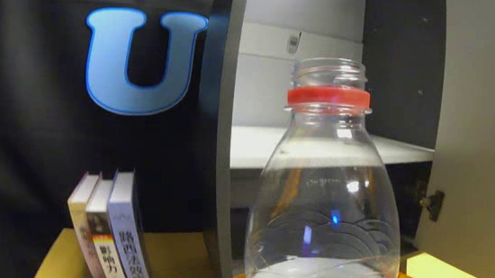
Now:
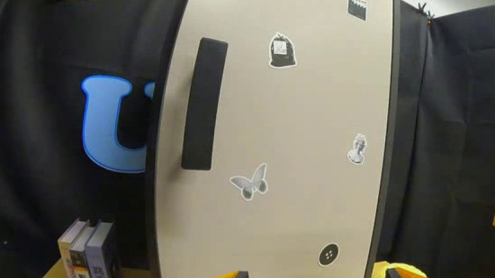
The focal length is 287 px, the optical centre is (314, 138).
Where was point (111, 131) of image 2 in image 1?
[120, 69]
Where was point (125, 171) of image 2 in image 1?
[139, 113]
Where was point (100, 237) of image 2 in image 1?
[124, 190]
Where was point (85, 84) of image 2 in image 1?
[91, 18]
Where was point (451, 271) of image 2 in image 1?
hidden
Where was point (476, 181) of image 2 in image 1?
hidden
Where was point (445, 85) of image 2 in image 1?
hidden
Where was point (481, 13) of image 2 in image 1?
out of view
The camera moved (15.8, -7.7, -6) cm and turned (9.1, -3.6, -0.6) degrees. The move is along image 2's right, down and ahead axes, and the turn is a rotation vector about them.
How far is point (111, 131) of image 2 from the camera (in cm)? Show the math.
Same point in image 1: (120, 69)
Lens distortion: too large to triangulate
Depth by eye ≈ 68.9 cm
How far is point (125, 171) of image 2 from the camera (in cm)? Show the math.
Same point in image 1: (139, 113)
Lens distortion: too large to triangulate
Depth by eye ≈ 71.0 cm
